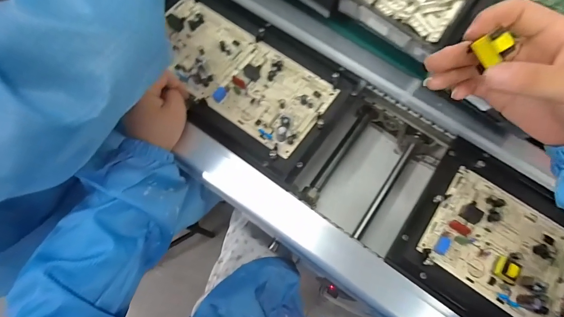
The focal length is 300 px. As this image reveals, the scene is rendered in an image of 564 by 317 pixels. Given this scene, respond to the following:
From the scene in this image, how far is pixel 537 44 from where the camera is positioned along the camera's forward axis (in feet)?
0.678

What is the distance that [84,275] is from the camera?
27.5cm

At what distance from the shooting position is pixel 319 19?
46.1cm

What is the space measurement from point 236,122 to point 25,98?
231 millimetres

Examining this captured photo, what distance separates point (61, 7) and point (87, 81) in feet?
0.165

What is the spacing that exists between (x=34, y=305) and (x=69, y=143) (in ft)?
0.483

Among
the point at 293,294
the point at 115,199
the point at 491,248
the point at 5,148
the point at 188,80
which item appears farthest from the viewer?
the point at 293,294

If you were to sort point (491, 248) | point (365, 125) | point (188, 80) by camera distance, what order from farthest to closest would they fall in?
1. point (365, 125)
2. point (188, 80)
3. point (491, 248)

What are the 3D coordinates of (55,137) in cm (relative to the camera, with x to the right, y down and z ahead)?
(-16.8, -1.6, 22.4)

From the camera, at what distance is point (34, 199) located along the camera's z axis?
0.414 meters

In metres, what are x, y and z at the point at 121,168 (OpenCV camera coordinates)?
(-0.168, 0.010, 0.317)

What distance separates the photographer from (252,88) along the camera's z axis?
42.1cm

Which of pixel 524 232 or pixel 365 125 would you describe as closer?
pixel 524 232

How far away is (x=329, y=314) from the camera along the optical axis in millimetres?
1011

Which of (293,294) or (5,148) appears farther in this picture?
(293,294)

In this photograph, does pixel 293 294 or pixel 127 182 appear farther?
pixel 293 294

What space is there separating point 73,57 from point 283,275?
1.534 ft

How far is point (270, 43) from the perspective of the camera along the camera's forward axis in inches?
18.14

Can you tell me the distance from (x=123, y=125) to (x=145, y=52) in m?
0.103

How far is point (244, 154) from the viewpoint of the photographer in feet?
1.244

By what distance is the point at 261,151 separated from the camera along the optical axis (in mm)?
389

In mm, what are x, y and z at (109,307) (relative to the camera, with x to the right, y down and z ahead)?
(-165, 143, 288)

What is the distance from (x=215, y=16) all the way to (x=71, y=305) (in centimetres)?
41.1
